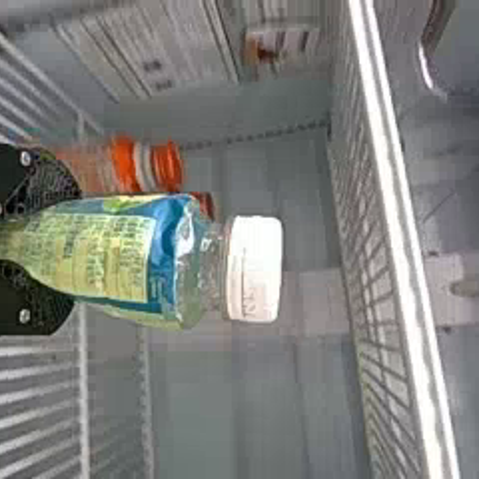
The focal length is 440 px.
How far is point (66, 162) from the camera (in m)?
0.355
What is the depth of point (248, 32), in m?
0.391
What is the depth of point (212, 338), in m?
0.573
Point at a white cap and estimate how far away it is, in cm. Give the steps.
Pixel: (256, 236)
Edge pixels: (250, 322), (257, 216)
Size in the image = sqrt((257 - 250)^2 + (322 - 216)^2) = 106 px
Physical size: about 3.9 cm
Distance from the camera = focal length * physical size / size in the image = 440 * 3.9 / 106 = 16.2 cm
